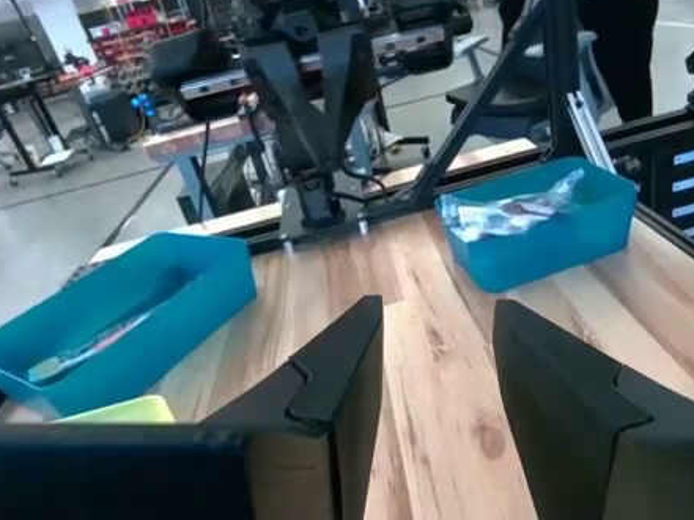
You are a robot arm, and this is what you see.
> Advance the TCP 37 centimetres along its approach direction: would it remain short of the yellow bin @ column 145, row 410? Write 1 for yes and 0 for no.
0
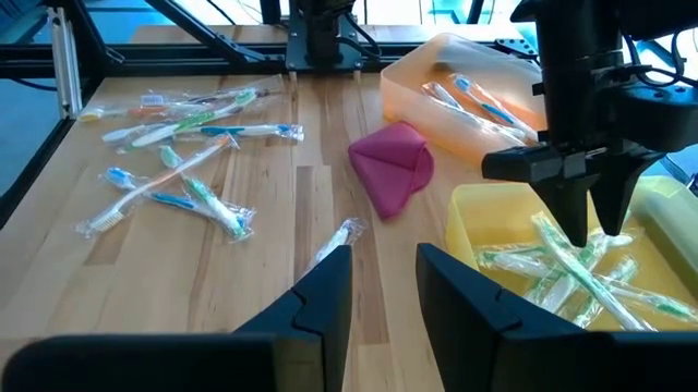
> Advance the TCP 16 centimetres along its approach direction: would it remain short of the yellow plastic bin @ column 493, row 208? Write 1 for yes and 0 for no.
1
